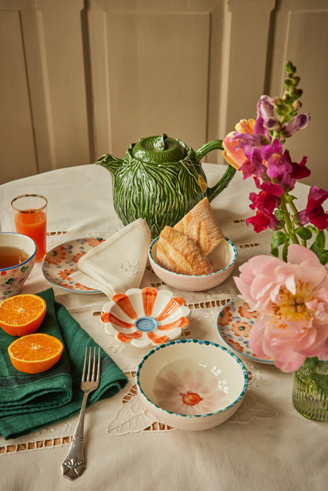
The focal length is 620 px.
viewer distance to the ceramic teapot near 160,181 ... 98.8 cm
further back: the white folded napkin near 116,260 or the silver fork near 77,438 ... the white folded napkin
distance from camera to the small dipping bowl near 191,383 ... 75.4 cm
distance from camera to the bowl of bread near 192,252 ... 91.3 cm
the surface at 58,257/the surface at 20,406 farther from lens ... the surface at 58,257
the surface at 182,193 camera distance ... 99.7 cm
